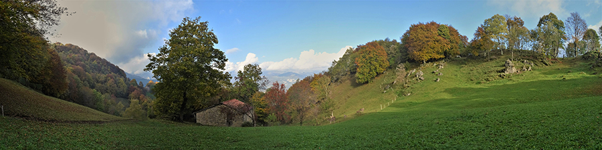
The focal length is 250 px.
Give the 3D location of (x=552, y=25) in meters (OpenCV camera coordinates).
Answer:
(53.29, -10.64, 52.44)

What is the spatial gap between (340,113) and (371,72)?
19.3 m

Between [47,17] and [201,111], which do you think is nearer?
[47,17]

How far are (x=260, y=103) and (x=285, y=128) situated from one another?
21.0 meters

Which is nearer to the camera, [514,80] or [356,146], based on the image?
[356,146]

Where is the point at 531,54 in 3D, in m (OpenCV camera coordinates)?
(53.26, -4.79, 57.12)

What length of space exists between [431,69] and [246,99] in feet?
149

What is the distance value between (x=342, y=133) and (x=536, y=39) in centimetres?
6262

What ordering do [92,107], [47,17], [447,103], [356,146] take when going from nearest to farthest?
[356,146] → [47,17] → [447,103] → [92,107]

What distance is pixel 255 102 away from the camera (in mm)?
46844

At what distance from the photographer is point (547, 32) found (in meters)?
52.8

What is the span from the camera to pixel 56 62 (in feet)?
184

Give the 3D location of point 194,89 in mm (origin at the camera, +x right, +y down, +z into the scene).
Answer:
(-12559, 1732, 29094)

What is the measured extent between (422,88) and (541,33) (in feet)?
102

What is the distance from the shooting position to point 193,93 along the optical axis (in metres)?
29.2

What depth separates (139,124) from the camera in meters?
24.7

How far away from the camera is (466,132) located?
1522 centimetres

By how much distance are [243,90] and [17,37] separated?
1626 inches

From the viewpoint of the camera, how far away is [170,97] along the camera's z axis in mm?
29219

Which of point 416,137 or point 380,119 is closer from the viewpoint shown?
point 416,137

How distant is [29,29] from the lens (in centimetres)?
1966

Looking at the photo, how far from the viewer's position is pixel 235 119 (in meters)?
42.7

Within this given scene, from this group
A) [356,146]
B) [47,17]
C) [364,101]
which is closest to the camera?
[356,146]
